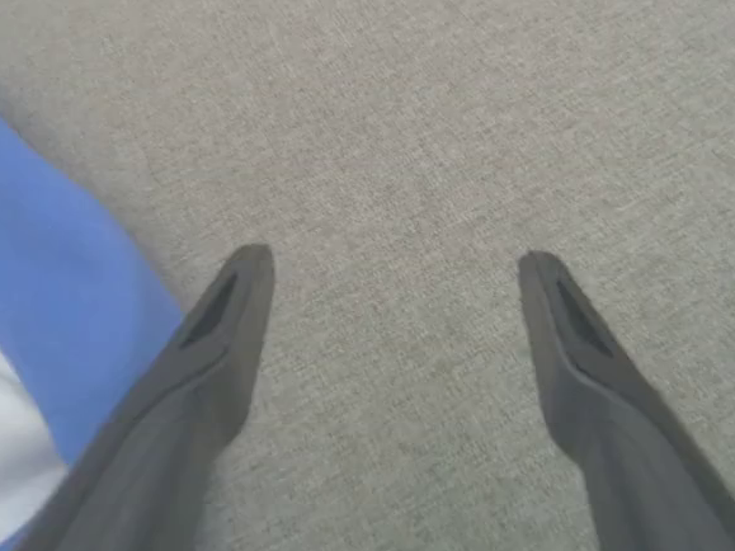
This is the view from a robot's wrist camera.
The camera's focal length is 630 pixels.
(1) How far apart, point to point, are point <92, 125> and point <189, 34>? (Unit: cm) Just the number.
Solution: 5
(2) From where this photo was taken, how far away is point <231, 172>? (Unit: cm) Just the number.
Solution: 20
(3) Which of point <667, 142> and point <189, 34> is at the greater distance from the camera?
Solution: point <189, 34>
(4) For this image, determine the depth of point <257, 17>. (Unit: cm) Just the number.
Solution: 24
(5) Point <399, 353> is less than 12 centimeters from camera, true? (yes/no)
Solution: no
